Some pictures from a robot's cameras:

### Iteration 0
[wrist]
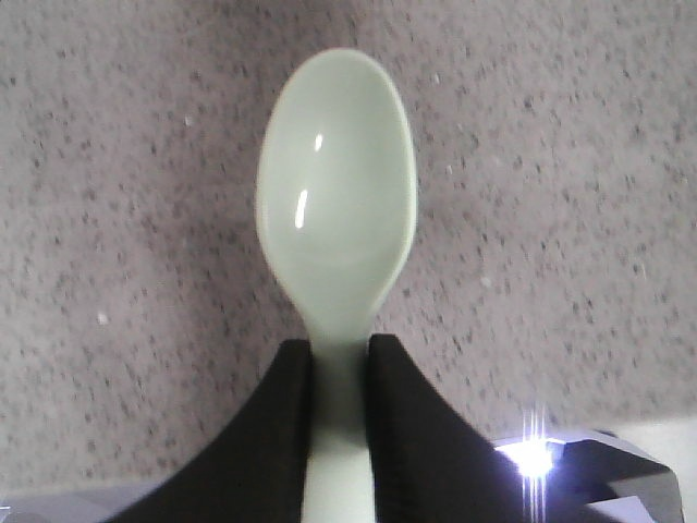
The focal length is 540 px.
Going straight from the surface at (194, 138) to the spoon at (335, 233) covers 11.2 cm.
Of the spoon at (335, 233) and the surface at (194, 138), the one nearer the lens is the spoon at (335, 233).
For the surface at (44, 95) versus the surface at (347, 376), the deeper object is the surface at (44, 95).

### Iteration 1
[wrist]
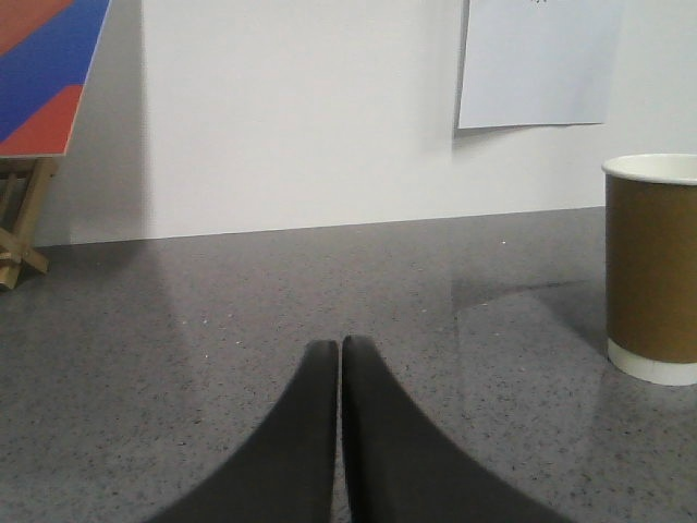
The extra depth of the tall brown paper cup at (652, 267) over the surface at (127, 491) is 5.1 cm.
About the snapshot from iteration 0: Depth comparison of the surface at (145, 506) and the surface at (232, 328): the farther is the surface at (232, 328).
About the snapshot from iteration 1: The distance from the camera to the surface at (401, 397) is 9.0 cm.
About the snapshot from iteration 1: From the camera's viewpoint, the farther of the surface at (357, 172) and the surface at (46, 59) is the surface at (357, 172).
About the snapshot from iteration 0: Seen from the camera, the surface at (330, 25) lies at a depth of 22.2 cm.
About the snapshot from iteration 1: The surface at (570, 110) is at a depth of 68.5 cm.
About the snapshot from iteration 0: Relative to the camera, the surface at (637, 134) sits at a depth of 21.8 cm.
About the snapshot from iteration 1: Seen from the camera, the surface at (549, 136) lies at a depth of 69.9 cm.
